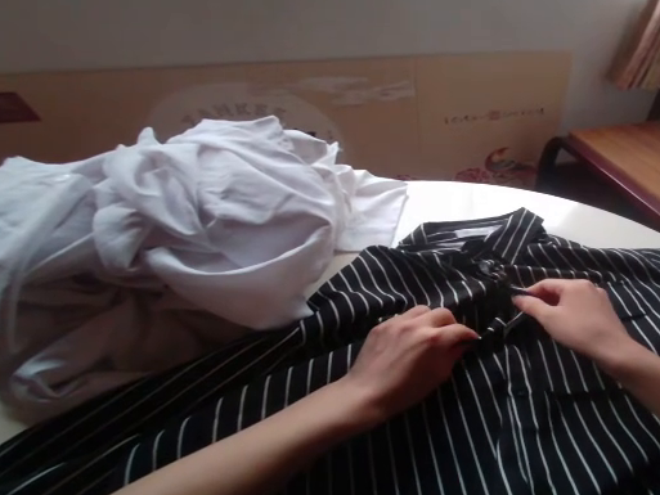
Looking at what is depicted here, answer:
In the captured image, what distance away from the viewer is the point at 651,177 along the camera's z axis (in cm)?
91.9

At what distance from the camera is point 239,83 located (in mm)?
1281

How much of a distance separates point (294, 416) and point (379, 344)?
8.6 cm

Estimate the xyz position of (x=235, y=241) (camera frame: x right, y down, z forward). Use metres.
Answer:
(-0.072, -0.007, 0.377)

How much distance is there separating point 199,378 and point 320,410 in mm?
116

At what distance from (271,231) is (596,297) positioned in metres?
0.283

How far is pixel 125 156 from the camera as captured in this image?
45.2 centimetres

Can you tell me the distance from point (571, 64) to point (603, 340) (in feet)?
4.790

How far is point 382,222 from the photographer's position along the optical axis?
55.6 centimetres

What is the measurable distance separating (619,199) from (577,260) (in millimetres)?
757

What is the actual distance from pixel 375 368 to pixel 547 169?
136.0cm

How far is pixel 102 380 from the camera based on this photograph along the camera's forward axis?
0.377m

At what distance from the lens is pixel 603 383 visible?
0.294 meters

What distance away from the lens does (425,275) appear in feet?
1.455

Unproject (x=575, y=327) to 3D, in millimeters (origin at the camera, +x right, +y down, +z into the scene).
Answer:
(190, 86, 284)

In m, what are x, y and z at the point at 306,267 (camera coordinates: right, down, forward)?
(-0.018, 0.023, 0.374)

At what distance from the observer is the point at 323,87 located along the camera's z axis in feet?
4.162

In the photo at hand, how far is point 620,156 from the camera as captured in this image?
3.328 ft
